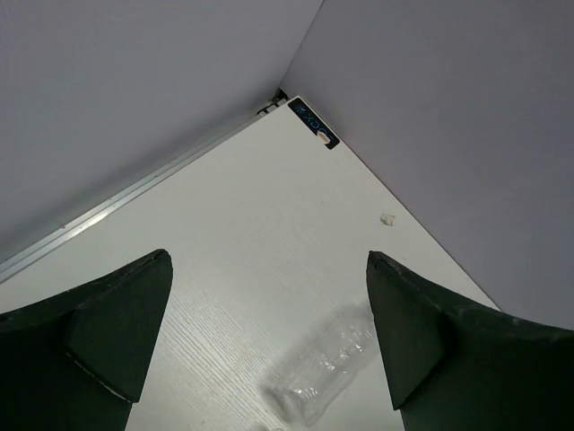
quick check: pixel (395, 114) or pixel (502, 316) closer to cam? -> Pixel (502, 316).
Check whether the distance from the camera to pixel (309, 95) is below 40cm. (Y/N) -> N.
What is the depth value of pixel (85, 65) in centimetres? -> 27.9cm.
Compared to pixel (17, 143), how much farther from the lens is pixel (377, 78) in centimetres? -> 23.0cm.
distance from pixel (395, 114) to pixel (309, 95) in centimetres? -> 15.8cm.
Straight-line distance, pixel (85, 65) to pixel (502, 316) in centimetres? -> 32.2cm.
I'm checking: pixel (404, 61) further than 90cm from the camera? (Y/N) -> N.
